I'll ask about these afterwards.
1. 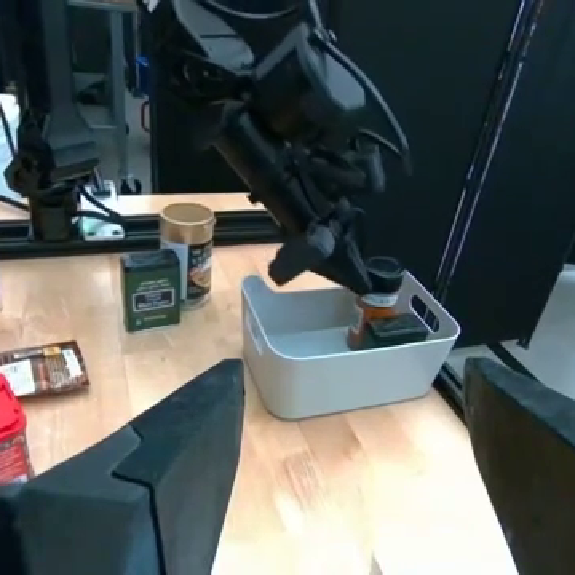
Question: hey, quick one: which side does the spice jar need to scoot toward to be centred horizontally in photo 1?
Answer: left

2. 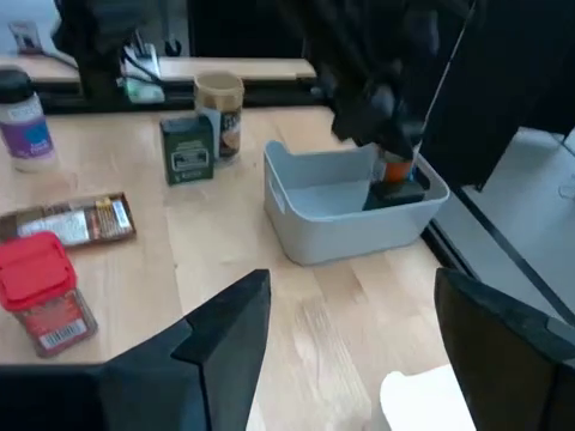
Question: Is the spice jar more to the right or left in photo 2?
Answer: left

